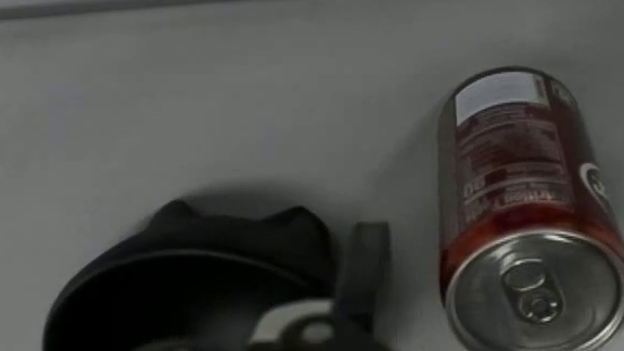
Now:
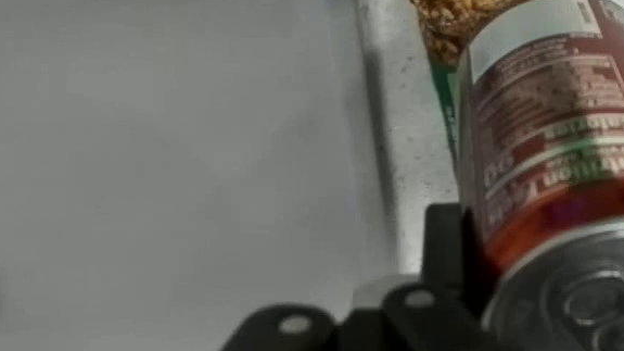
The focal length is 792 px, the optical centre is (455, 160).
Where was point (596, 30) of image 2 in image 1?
moved
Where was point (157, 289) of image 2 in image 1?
hidden
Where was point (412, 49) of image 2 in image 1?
out of view
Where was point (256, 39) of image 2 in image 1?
out of view
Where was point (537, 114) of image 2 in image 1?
moved
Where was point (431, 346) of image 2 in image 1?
on the gripper
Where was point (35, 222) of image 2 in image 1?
hidden
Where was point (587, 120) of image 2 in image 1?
moved
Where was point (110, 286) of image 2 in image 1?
hidden
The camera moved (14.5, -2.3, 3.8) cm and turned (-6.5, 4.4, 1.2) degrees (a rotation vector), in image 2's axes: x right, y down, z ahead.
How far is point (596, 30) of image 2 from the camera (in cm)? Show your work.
In image 1: it moved, so can't triangulate
Depth by eye ~ 18.5 cm
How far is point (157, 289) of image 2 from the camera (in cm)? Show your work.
In image 1: hidden, so can't triangulate
Depth by eye ~ 34.6 cm
